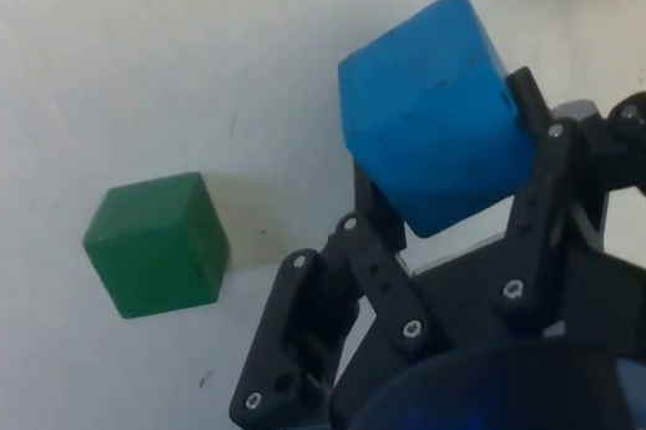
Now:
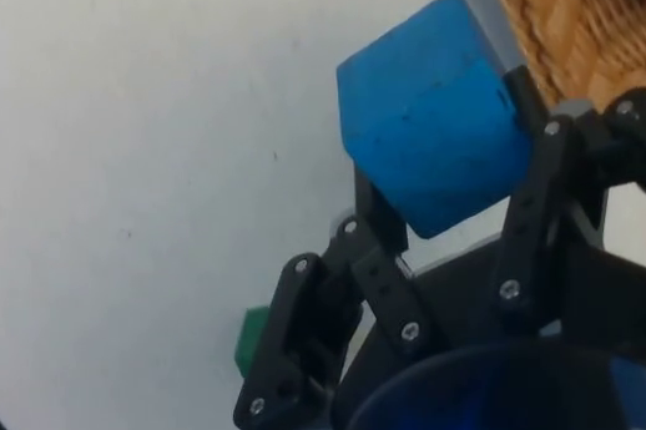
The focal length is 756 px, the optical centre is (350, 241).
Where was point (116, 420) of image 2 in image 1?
out of view
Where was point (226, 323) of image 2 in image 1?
[86, 207]
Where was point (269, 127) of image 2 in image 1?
out of view
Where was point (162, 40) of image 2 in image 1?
out of view
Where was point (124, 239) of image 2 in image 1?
out of view
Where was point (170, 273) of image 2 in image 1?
[5, 133]
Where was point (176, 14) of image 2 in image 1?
out of view
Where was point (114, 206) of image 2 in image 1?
out of view
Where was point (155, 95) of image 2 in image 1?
out of view
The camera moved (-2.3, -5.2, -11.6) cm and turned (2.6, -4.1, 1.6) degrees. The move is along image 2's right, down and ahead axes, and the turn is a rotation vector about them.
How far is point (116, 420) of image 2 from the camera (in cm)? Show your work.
Match in image 1: out of view, so can't triangulate
Estimated depth ≈ 58.2 cm
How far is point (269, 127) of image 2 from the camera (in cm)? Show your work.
Match in image 1: out of view, so can't triangulate
Estimated depth ≈ 44.8 cm
